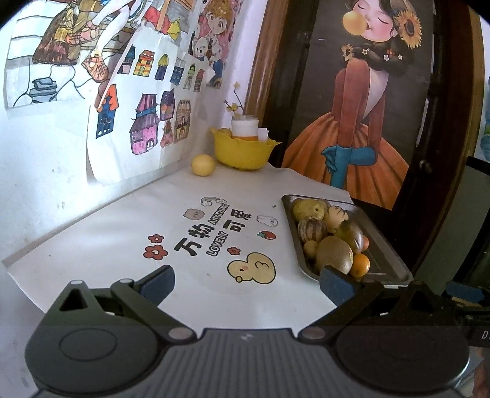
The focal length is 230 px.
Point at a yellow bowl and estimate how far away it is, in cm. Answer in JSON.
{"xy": [235, 152], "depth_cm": 62.7}
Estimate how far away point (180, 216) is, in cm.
36.3
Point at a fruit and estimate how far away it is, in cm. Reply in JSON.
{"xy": [310, 228], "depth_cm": 34.2}
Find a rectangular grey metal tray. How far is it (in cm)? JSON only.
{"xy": [388, 270], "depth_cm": 32.3}
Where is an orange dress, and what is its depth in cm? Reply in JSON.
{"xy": [376, 184], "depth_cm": 94.1}
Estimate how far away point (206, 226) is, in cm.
35.5
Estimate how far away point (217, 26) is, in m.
0.46
